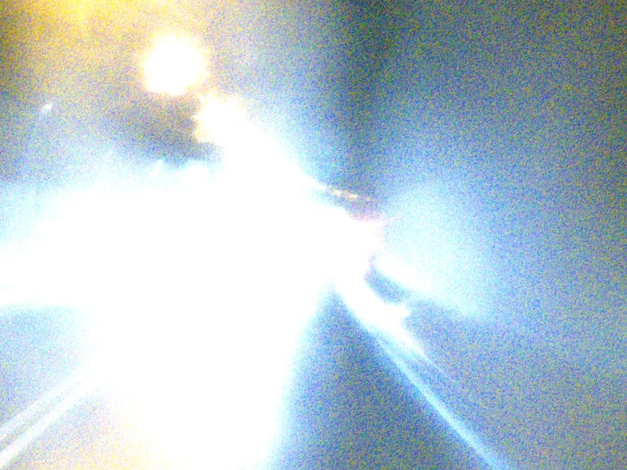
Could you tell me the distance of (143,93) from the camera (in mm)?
31010

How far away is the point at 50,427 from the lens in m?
8.58

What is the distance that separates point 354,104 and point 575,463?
84.5 feet

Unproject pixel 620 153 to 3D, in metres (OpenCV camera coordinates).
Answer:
(2.86, -0.73, 10.46)

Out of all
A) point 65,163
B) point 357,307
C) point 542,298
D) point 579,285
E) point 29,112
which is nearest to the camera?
point 579,285

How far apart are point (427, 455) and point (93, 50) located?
1622cm

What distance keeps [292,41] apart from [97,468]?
15362 millimetres

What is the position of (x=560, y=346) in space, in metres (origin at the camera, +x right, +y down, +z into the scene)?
(2.78, 1.19, 12.60)

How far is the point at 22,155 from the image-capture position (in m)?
29.0

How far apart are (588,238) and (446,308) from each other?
27.8ft

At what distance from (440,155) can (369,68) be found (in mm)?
3585

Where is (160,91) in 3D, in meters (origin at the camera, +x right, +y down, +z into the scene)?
(-4.30, -3.83, 31.03)

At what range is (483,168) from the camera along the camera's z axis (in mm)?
18119

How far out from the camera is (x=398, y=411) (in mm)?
9659

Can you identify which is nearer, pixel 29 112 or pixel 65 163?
pixel 29 112

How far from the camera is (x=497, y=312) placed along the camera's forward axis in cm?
1614

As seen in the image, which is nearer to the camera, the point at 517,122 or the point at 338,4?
the point at 517,122

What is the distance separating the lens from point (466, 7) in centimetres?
1626

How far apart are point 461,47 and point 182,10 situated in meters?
4.67

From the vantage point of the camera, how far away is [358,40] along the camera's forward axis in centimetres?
2136

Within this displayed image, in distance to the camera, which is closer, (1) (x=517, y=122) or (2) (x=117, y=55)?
(1) (x=517, y=122)

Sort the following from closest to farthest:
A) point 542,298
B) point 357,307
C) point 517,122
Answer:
1. point 542,298
2. point 517,122
3. point 357,307

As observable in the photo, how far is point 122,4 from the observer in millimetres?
18192
